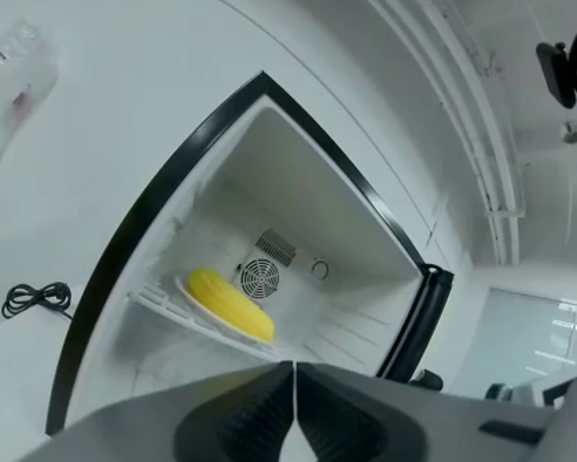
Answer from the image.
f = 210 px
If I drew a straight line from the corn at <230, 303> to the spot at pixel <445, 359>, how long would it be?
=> 2919 millimeters
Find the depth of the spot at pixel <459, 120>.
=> 1246 millimeters
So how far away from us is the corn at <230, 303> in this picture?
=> 257 millimeters
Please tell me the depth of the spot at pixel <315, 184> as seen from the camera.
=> 278 millimeters
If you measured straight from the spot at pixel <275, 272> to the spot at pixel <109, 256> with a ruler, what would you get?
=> 312 millimeters
